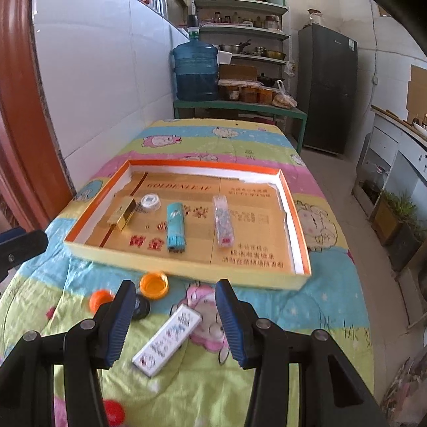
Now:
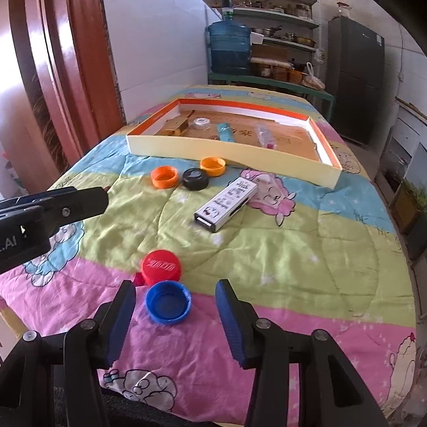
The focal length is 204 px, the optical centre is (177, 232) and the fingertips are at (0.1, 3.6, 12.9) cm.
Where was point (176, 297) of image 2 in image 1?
out of view
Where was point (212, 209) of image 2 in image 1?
[148, 358]
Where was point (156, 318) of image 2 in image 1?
out of view
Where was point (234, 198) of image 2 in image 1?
[172, 342]
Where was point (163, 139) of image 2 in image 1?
[99, 251]
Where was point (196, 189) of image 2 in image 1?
[136, 319]
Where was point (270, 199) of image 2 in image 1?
[217, 329]
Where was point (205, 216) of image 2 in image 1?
[142, 367]
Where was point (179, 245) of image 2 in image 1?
[121, 390]
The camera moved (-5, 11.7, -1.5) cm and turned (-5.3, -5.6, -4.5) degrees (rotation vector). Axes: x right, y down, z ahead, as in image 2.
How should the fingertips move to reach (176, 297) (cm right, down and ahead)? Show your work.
In image 1: out of view, so can't triangulate
Depth by eye ~ 13.9 cm
Right of the camera ~ 0.0 cm
Down from the camera ~ 4.6 cm
From the fingertips = (right, down, depth) - fingertips = (0.0, 4.6, 13.9) - (0.1, 3.6, 12.9) = (-0.1, 1.0, 1.0) cm
Between the fingers? maybe
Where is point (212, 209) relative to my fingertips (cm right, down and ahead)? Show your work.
In image 1: (148, 358)
Lens distortion: too large to triangulate
Depth by eye ~ 18.3 cm
Right of the camera = (x - centre x) * depth / focal length = (212 - 177) * 18.3 / 204 = 3.1 cm
Down from the camera = (y - centre y) * depth / focal length = (209 - 232) * 18.3 / 204 = -2.1 cm
From the fingertips = (right, down, depth) - fingertips = (3.1, -2.1, 18.3) - (0.1, 3.6, 12.9) = (3.0, -5.7, 5.4) cm
Between the fingers? no
